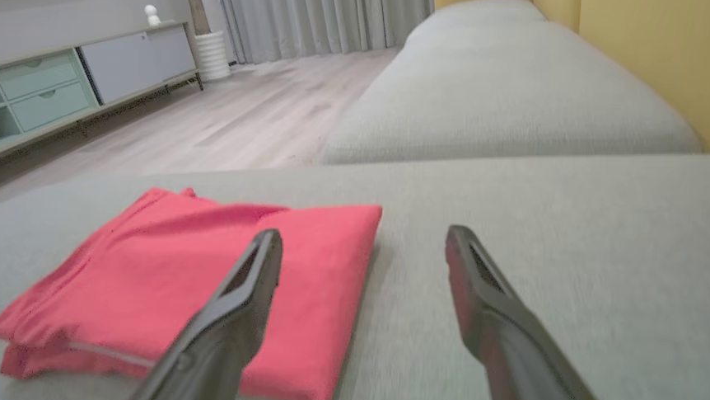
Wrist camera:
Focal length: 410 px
The camera is separated from the garment at (200, 281) by 0.24 metres.
Between the garment at (200, 281) and the spot at pixel (16, 100), the distance is 2.22 metres.
Judging by eye, the spot at pixel (365, 251) is 0.26 metres from the camera.
The spot at pixel (128, 164) has a depth from the camera of 1.78 metres.
In this image, the depth of the spot at pixel (71, 19) is roughly 2.39 metres.
